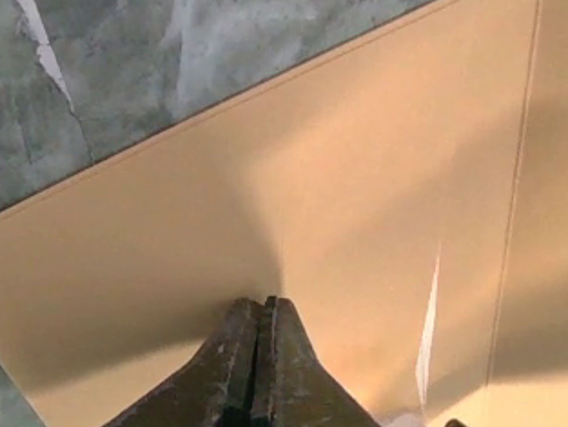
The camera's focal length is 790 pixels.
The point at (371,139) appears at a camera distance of 13.8 cm.
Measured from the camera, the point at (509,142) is 16.3 cm away.
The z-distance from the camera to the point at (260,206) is 13.4 cm.
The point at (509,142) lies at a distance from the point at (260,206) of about 6.0 cm.
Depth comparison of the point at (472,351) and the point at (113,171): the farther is the point at (472,351).
